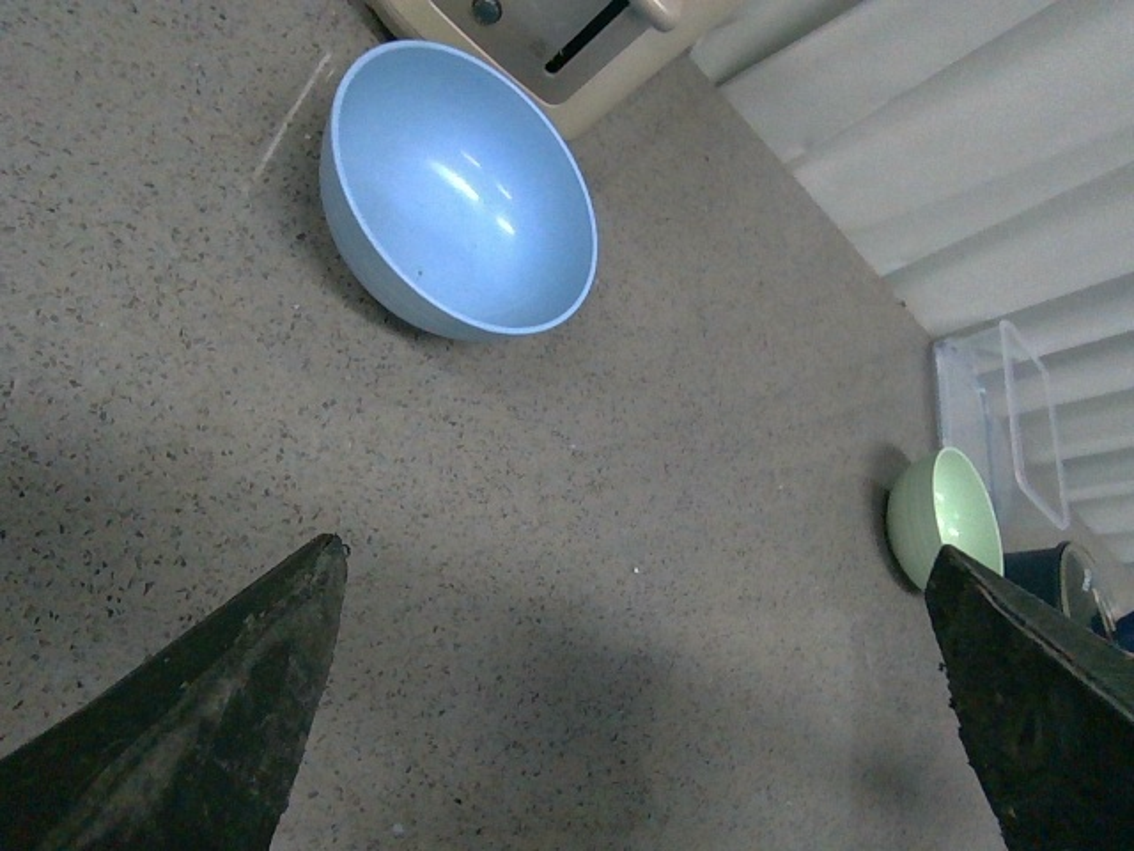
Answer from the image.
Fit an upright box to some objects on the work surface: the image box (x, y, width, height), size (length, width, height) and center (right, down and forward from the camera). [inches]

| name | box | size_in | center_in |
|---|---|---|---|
| light blue bowl | [321, 41, 276, 299] | [5.3, 5.0, 2.2] | [-2.1, -3.7, 12.6] |

